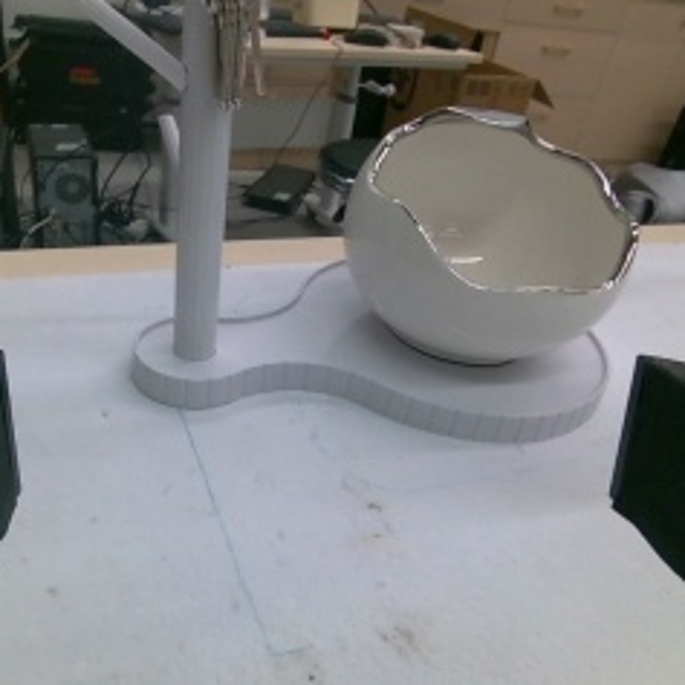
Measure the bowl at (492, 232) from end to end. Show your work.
Actual size: about 12.6 cm
Edges: (364, 164), (596, 316)
Size in the image = sqrt((596 - 364)^2 + (316 - 164)^2) = 277 px
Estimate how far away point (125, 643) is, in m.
0.19
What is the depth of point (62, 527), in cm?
22.3
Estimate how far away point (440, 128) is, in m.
0.32
